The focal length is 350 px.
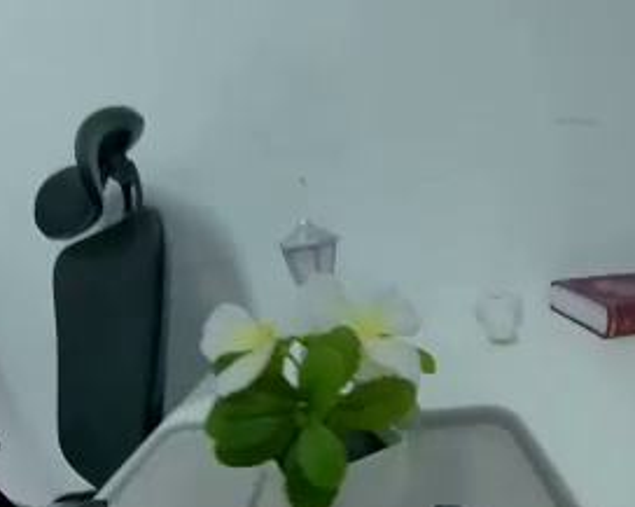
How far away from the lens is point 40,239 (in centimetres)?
70.6

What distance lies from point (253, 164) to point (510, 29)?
0.488 m

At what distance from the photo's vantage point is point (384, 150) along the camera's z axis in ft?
1.910

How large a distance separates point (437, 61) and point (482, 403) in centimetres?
51.1

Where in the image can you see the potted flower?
(330,421)

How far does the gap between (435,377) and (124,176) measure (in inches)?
21.95

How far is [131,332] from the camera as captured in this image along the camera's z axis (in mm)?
378

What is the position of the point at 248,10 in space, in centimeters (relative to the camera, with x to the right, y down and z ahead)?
(-11.0, -43.8, 58.0)

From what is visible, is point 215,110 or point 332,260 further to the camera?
point 215,110

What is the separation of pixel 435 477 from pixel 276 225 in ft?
1.607

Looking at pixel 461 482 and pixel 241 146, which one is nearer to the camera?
pixel 461 482

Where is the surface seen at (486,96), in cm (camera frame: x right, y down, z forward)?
(27.2, -25.6, 54.4)

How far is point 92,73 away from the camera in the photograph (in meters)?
0.634

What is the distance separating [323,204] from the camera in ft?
1.997

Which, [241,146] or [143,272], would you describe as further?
[241,146]

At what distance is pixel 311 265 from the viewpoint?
0.440 metres

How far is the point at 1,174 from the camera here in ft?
2.307

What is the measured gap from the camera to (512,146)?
547 mm
